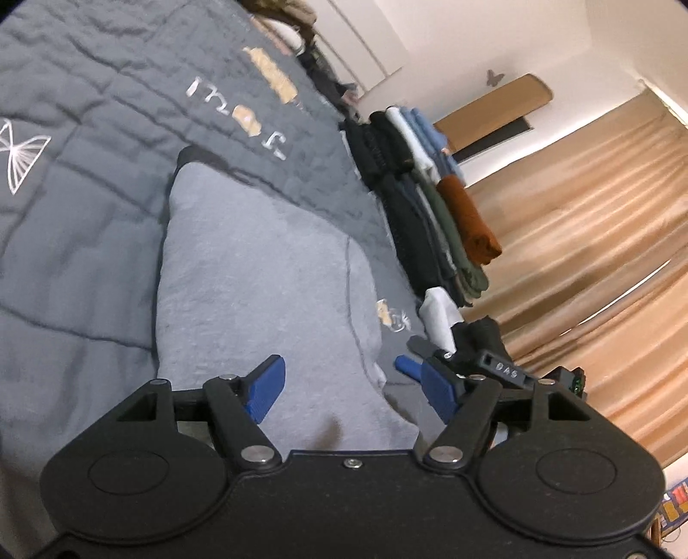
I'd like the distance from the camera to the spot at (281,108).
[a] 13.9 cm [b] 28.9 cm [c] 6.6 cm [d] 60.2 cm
[d] 60.2 cm
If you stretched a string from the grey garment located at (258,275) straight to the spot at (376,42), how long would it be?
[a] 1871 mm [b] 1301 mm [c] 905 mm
[a] 1871 mm
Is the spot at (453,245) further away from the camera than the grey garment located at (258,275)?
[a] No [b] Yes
[b] Yes
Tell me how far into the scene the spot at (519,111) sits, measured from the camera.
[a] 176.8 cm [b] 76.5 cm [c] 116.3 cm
[a] 176.8 cm
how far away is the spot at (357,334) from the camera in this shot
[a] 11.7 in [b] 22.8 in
[a] 11.7 in
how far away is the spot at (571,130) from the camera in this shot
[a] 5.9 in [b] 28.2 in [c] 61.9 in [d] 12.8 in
[c] 61.9 in
